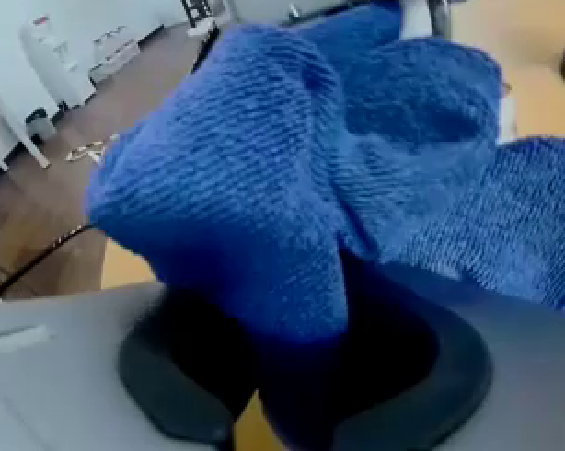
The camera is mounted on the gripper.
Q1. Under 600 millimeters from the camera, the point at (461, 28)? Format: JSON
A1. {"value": true}

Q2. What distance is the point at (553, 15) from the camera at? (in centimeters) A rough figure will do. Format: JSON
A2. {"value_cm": 26}

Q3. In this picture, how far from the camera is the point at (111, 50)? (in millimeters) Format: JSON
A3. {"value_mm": 3081}

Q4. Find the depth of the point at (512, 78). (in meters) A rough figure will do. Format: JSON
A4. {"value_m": 0.22}

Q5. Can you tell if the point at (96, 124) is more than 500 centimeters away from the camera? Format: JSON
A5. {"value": false}

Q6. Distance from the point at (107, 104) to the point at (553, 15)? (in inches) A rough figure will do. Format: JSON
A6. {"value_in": 135}

